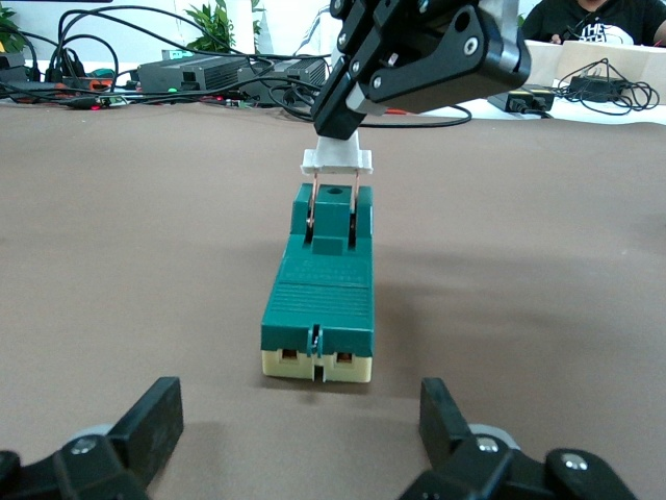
**Question:** delta depth the point at 267,145 vs the point at 33,284? Round it. Write numbers in words.
**Answer:** Twenty-four centimetres.

**Question:** For the point at 413,84 and the point at 462,193, which is farther from the camera?
**Answer:** The point at 462,193.

**Question:** Which one is closer to the lens, the point at 131,255 or the point at 580,173, in this image?
**Answer:** The point at 131,255.

**Question:** How far back from the lens is the point at 24,429? Round it. Write numbers in words.
**Answer:** Fourteen centimetres.

**Question:** Distance of the point at 33,284 relative to the point at 24,429? Round it. Write numbers in words.
**Answer:** Ten centimetres.

**Question:** Judging from the image, how far is the point at 267,145 from the point at 413,84? Round it. Write numbers in words.
**Answer:** Thirty-three centimetres.

